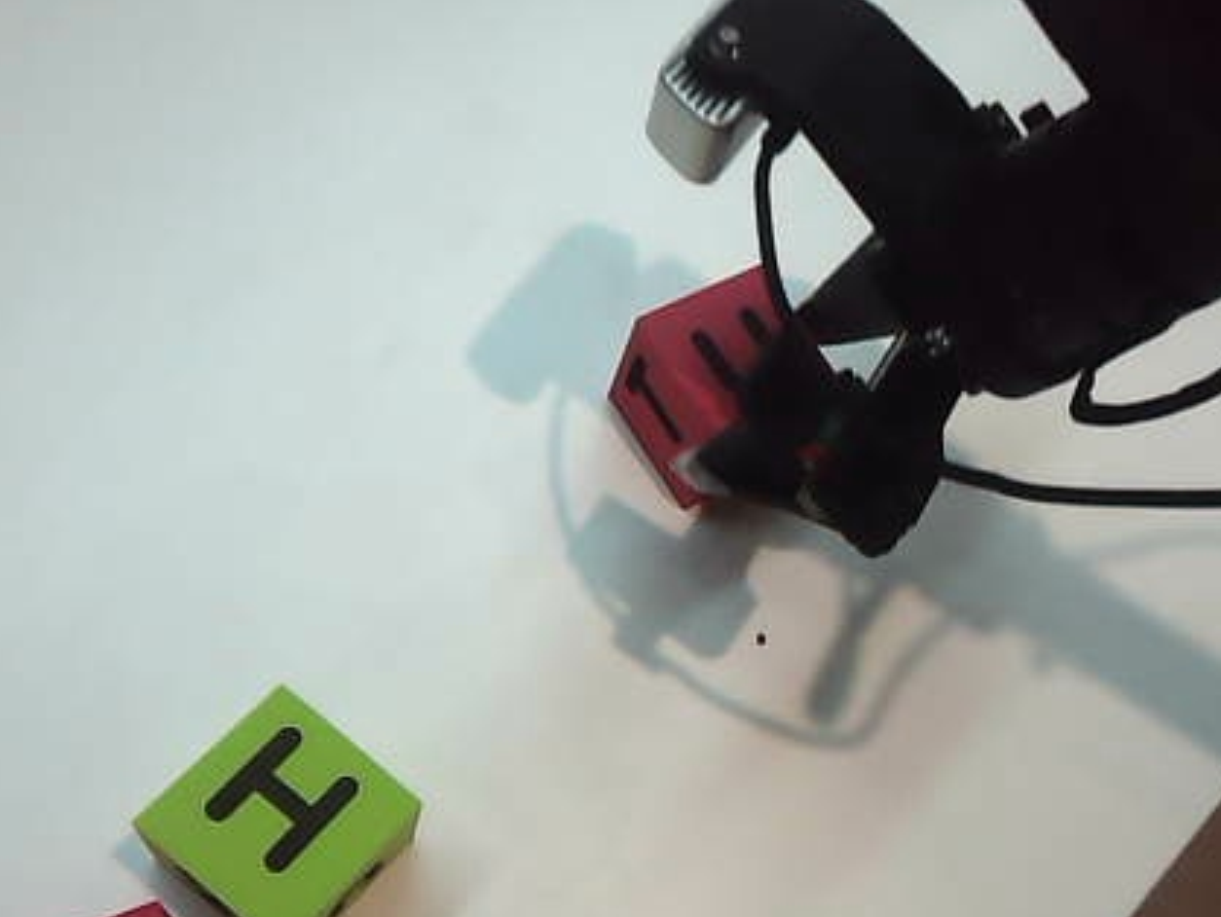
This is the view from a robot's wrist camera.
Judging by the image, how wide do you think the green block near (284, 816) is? It's about 5.2 cm across.
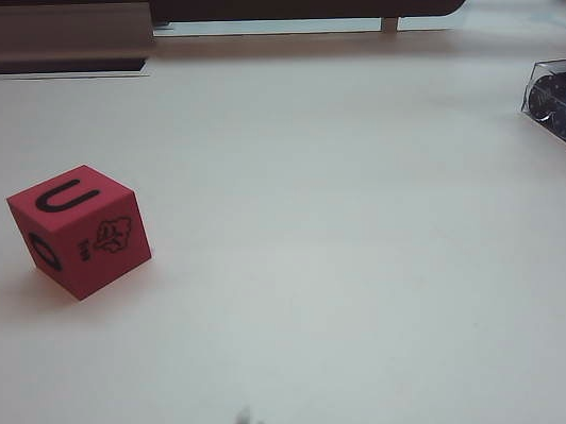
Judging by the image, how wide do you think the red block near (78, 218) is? It's about 7.1 cm across.
